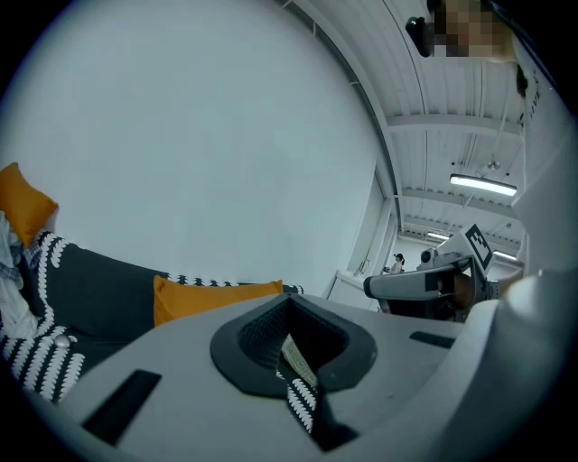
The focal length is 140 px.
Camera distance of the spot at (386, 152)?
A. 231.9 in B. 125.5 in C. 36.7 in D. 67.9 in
D
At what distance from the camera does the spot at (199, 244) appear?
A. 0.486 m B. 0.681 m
A
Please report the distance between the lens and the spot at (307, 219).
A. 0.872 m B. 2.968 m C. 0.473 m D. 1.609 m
A
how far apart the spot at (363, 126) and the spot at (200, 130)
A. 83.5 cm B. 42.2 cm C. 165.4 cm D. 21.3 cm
C
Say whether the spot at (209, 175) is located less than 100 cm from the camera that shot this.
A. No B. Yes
B
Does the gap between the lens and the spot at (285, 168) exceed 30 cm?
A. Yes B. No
A
